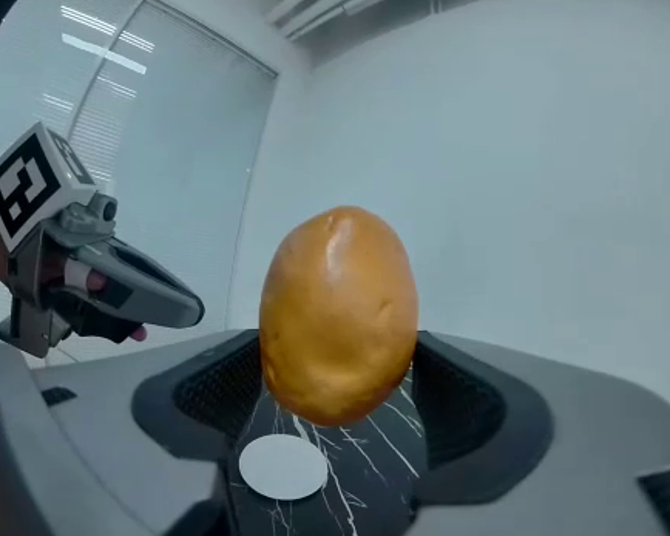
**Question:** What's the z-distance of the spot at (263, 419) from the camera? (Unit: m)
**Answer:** 0.504

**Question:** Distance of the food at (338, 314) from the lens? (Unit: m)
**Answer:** 0.070

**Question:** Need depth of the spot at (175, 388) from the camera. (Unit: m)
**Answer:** 0.046

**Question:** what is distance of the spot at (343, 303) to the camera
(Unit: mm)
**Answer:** 70

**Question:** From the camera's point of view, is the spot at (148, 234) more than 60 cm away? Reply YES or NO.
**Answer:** YES.

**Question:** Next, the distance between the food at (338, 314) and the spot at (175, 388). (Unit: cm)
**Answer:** 4.6

